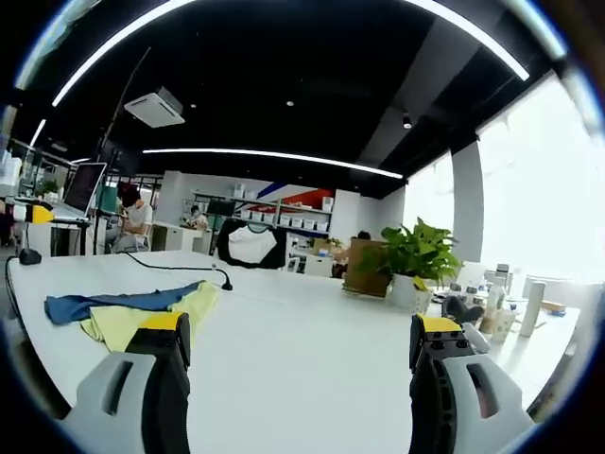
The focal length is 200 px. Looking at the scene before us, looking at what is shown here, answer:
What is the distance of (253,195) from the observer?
5608 mm

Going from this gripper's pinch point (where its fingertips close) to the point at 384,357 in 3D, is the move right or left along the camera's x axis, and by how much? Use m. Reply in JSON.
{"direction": "right", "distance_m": 0.151}

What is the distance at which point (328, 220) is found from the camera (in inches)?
208.56

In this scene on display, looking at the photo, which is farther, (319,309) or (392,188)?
(392,188)

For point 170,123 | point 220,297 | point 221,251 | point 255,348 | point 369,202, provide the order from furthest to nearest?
point 369,202, point 170,123, point 221,251, point 220,297, point 255,348

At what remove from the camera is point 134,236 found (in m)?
1.70

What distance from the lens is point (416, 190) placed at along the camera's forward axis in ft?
11.53

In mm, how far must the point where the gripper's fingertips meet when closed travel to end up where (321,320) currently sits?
411

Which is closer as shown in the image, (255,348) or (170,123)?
(255,348)

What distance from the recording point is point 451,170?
2.35 meters

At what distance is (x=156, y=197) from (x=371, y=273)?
7.21 metres

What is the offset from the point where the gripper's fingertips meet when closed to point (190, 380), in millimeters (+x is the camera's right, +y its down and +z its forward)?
(-151, 141, 39)

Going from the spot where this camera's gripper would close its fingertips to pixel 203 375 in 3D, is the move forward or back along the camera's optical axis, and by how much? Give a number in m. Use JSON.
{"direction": "forward", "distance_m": 0.060}

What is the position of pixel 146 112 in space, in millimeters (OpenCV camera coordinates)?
(-2457, -1832, 2081)

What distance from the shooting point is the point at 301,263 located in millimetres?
3125

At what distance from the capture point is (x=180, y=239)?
3.05 meters

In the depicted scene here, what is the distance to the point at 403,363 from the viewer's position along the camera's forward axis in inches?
10.67

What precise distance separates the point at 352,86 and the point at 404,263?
2278mm

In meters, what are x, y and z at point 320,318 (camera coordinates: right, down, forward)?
(0.056, 0.250, 0.502)

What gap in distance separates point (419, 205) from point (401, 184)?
39.58 inches

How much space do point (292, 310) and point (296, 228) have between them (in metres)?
4.65

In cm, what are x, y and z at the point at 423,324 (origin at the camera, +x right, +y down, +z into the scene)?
(6.6, 5.3, 8.3)

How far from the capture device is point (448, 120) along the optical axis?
6.043 ft

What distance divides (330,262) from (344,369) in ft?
8.99

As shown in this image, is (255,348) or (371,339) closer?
(255,348)

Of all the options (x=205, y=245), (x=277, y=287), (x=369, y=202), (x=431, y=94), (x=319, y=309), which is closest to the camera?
(x=319, y=309)

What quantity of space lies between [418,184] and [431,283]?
3.57 meters
